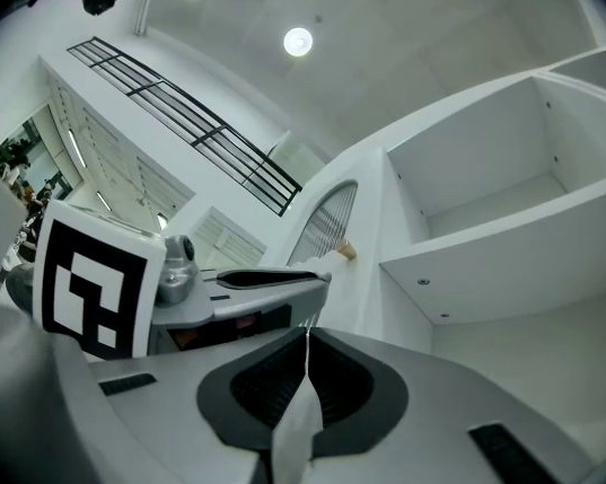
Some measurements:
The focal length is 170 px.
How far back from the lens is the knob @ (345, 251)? Close to 0.20m.
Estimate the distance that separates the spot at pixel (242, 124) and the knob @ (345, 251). It's about 3.41m.
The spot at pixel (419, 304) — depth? It's 0.22m away.
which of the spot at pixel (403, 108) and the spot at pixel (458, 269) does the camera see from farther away The spot at pixel (403, 108) is further.
